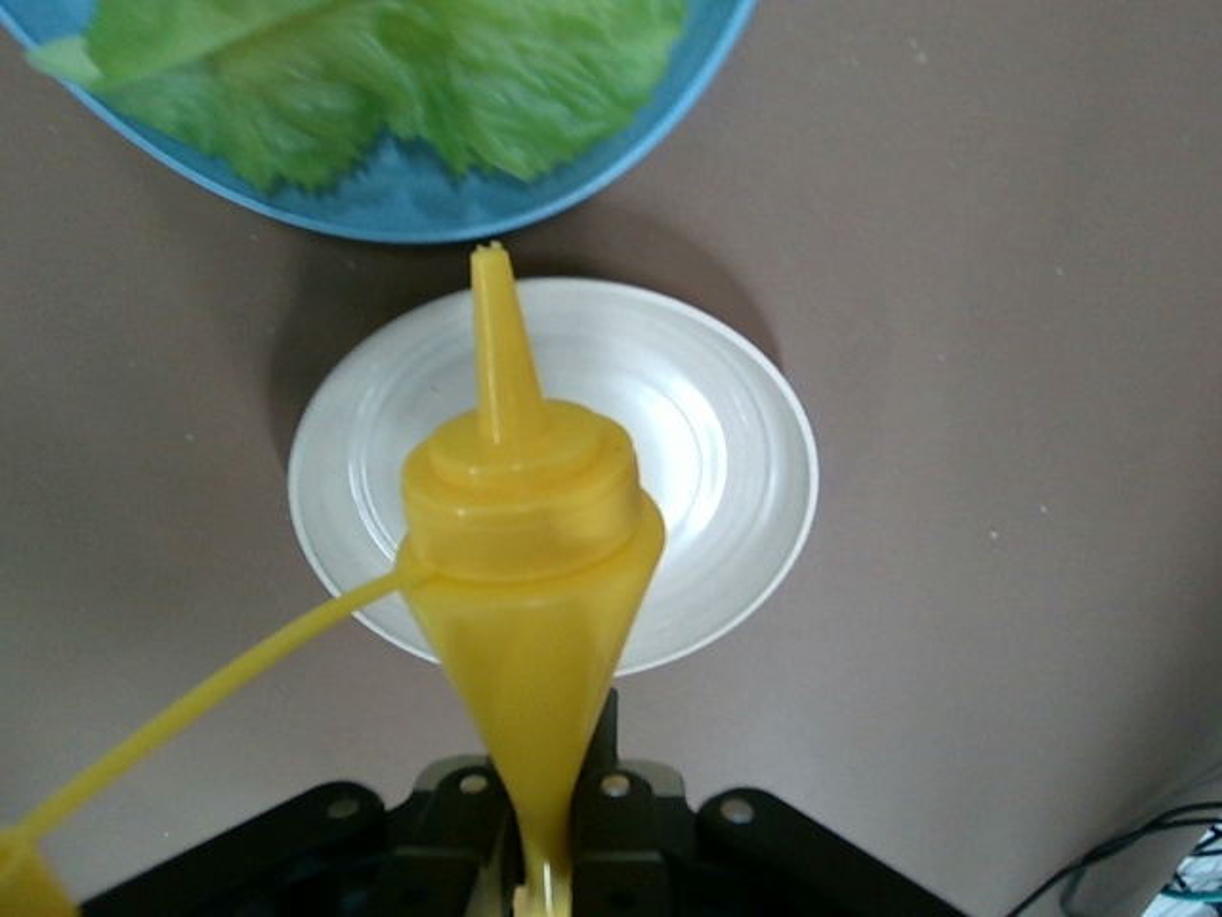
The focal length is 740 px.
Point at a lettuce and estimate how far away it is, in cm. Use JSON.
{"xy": [277, 86], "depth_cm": 18.8}
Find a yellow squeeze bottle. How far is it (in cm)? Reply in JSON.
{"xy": [531, 545], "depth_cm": 10.6}
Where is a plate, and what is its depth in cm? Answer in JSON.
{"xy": [715, 419], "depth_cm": 28.8}
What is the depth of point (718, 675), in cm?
39.8
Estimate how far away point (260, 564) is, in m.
0.322
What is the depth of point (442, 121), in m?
0.199
